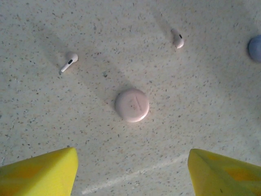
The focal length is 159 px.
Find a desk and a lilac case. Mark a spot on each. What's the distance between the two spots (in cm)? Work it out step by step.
Desk: at (212, 122), depth ~ 27.4 cm
Lilac case: at (255, 48), depth ~ 28.0 cm
Offset across the image ~ 15.4 cm
Depth offset = 28.0 - 27.4 = 0.6 cm
Total distance = sqrt(offset across the image**2 + depth offset**2) = sqrt(15.4**2 + 0.6**2) = 15.4 cm
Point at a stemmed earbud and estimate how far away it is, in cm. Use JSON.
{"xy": [68, 62], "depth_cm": 21.9}
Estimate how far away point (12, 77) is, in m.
0.214
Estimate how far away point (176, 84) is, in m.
0.263
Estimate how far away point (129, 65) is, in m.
0.248
